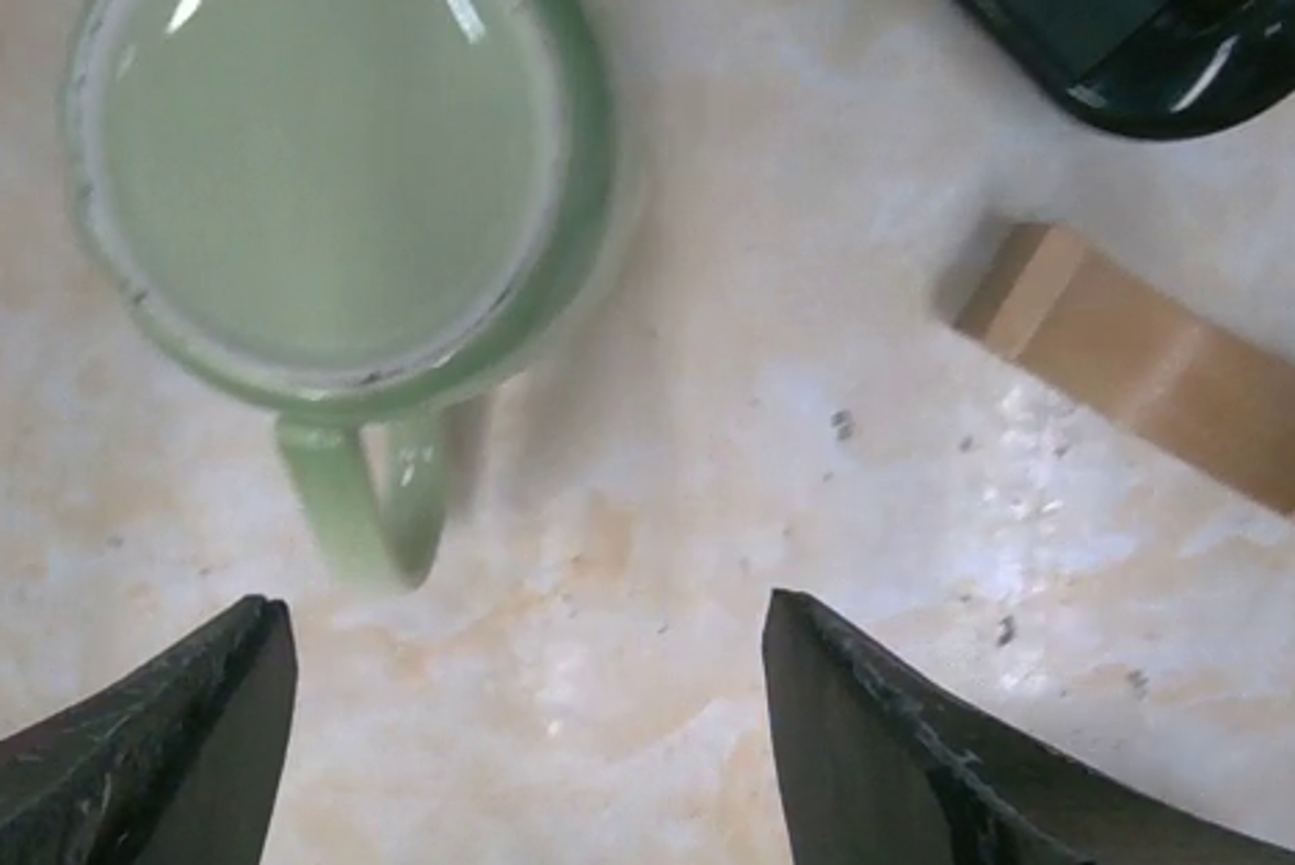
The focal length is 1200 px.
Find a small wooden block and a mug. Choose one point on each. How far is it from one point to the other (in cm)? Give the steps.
Small wooden block: at (1213, 399), depth ~ 22.8 cm
Mug: at (341, 136), depth ~ 16.4 cm
Difference across the image ~ 15.9 cm
Depth difference = 22.8 - 16.4 = 6.4 cm
Total distance = sqrt(difference across the image**2 + depth difference**2) = sqrt(15.9**2 + 6.4**2) = 17.1 cm
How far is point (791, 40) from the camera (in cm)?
23.8
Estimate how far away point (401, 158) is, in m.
0.163
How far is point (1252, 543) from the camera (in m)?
0.246
